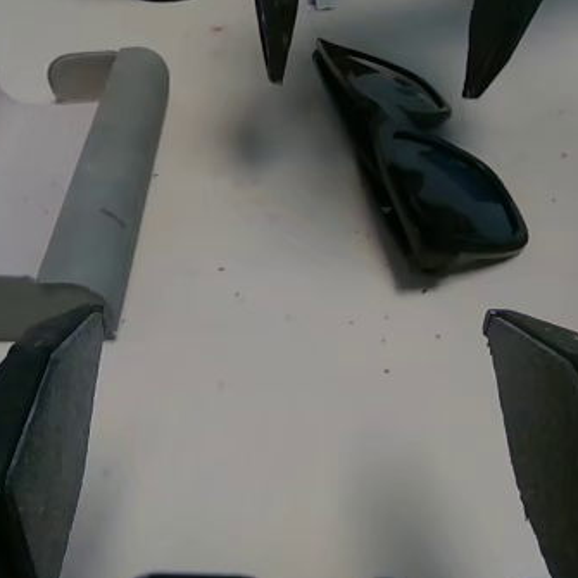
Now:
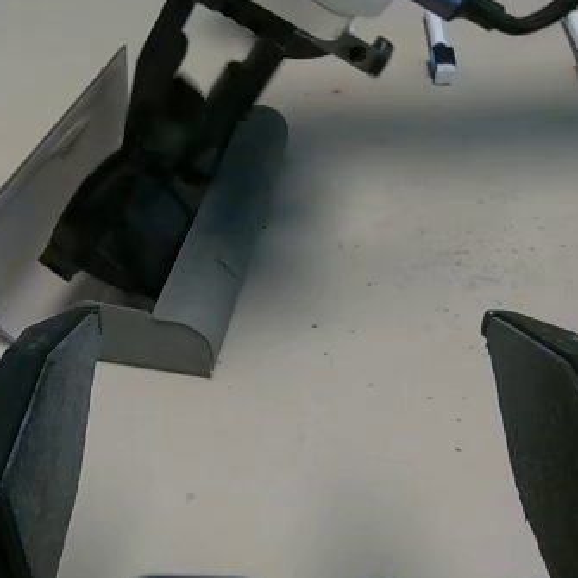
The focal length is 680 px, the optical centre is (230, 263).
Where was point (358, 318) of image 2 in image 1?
[264, 253]
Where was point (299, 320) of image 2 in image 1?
[203, 264]
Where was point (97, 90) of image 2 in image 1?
out of view
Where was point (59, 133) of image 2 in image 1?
out of view
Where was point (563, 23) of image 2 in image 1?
out of view
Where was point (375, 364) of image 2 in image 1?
[288, 298]
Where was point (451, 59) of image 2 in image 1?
out of view
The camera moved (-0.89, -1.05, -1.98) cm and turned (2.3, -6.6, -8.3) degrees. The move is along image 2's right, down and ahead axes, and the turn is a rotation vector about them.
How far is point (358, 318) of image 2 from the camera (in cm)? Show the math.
Same point in image 1: (264, 253)
Lens distortion: small
Without the rotation = (264, 253) rotated by (-2.3, 6.6, 8.3) degrees = (342, 291)
Shift in y = 291 - 318 = -27 px
Pixels from centre = 291 - 263 = 28 px
Depth = (focal length * move down - pixels from centre * move ahead) / shift = (680 * (-1.05) - 28 * (-1.98)) / (-27) = (-714 - (-55.44)) / (-27) = -658.56 / (-27) = 24.4 cm
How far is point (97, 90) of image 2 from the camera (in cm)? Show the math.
Same point in image 1: out of view, so can't triangulate
Depth by eye ~ 29.9 cm
